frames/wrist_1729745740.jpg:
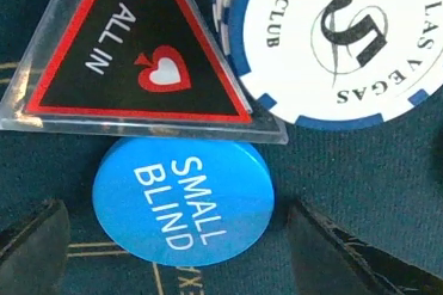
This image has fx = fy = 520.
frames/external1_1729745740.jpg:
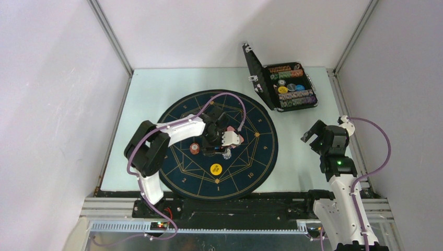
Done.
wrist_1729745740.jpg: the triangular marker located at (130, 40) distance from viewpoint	11.0 centimeters
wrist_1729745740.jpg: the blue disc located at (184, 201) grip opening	5.0 centimeters
